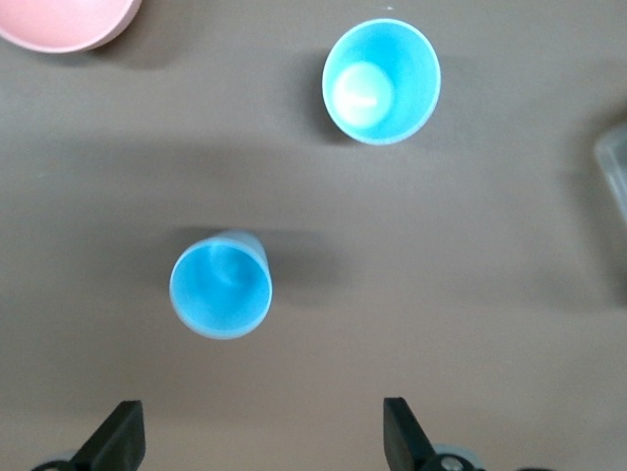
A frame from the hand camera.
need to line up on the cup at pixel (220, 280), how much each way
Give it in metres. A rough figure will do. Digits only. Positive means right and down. [-0.06, -0.01]
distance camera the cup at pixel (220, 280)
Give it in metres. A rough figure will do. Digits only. 0.39
